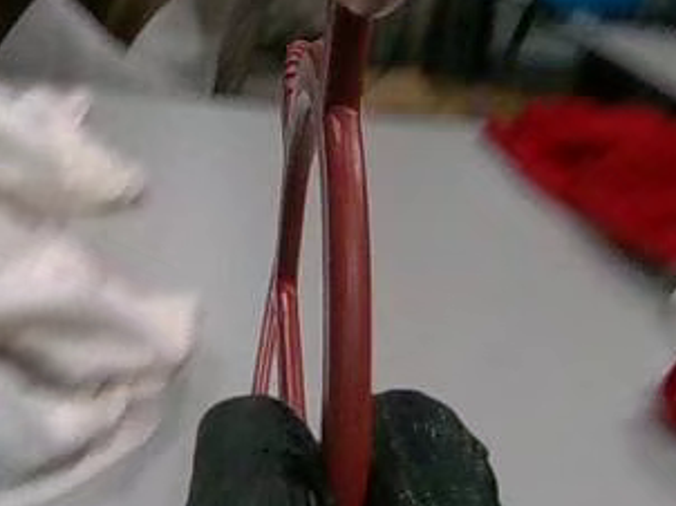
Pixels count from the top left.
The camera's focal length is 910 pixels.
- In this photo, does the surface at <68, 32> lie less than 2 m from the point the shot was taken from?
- yep
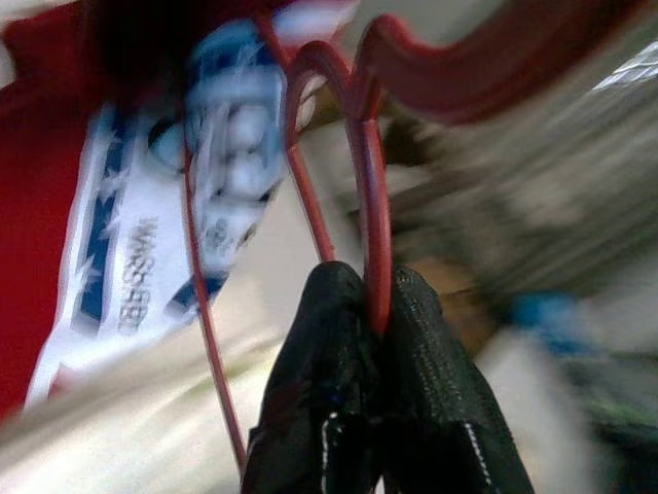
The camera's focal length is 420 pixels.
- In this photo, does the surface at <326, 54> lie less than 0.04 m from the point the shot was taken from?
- nope
